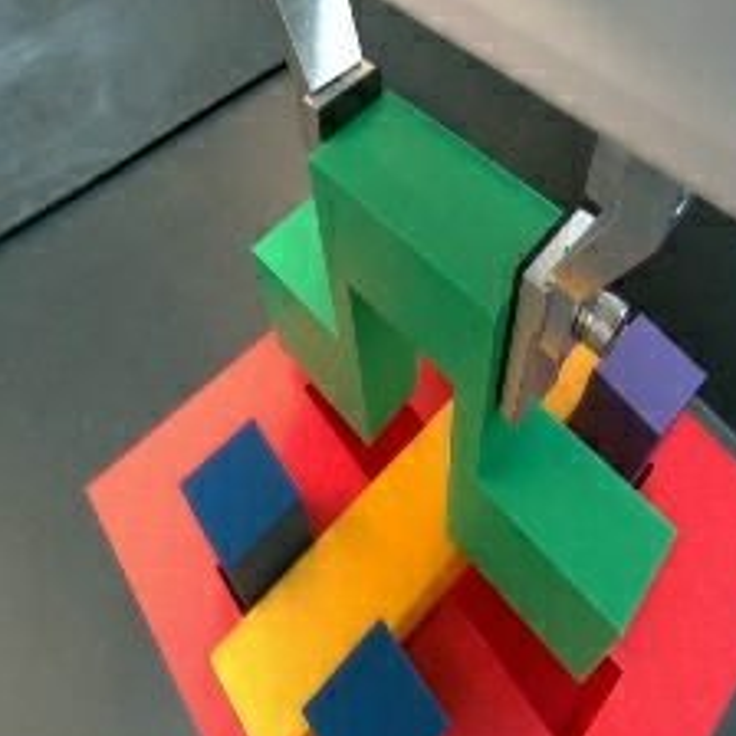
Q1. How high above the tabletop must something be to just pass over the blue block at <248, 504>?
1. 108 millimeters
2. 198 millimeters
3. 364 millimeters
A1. 1

